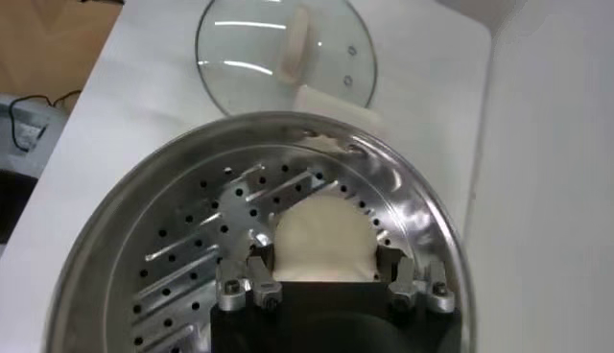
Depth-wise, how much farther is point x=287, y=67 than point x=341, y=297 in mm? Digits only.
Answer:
311
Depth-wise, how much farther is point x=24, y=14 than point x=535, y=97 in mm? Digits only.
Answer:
625
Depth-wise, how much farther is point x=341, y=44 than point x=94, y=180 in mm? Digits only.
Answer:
115
